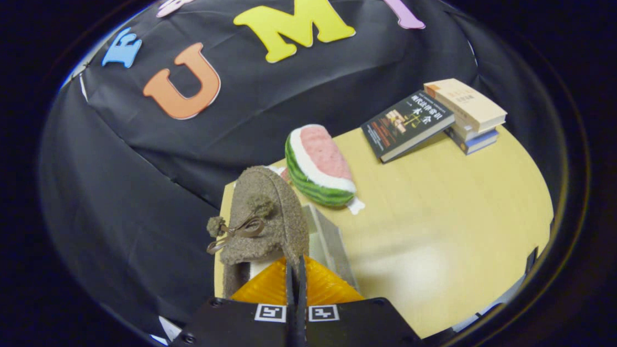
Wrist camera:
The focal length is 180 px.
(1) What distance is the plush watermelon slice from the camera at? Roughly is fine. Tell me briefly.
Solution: Depth: 41 cm.
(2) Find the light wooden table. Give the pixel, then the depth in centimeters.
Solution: (442,231), 28 cm
